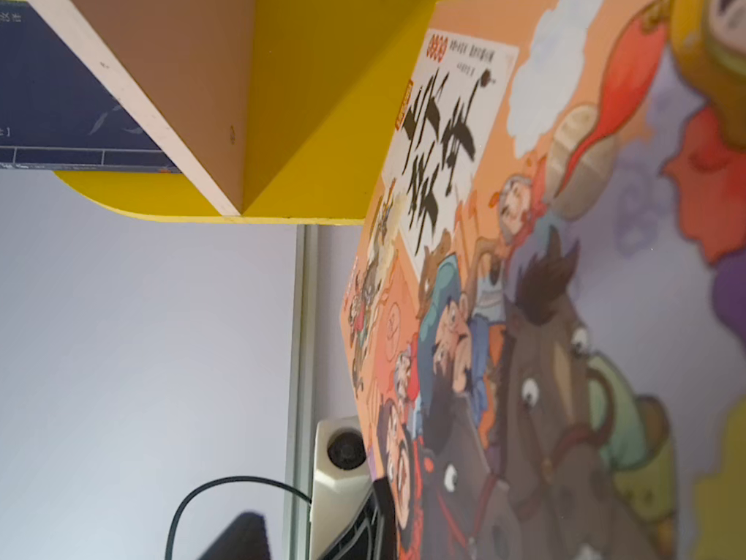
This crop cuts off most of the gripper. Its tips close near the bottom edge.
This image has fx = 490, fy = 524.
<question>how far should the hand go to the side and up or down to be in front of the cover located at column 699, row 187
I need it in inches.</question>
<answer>right by 1.2, up by 2.7</answer>
